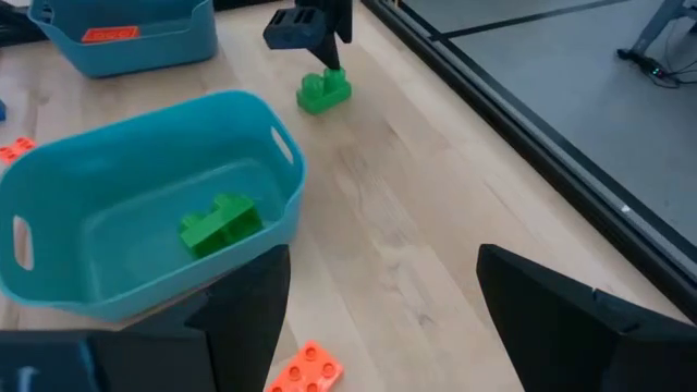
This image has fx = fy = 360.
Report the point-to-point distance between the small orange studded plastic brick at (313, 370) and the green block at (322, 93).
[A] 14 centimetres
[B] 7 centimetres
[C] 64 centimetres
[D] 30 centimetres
D
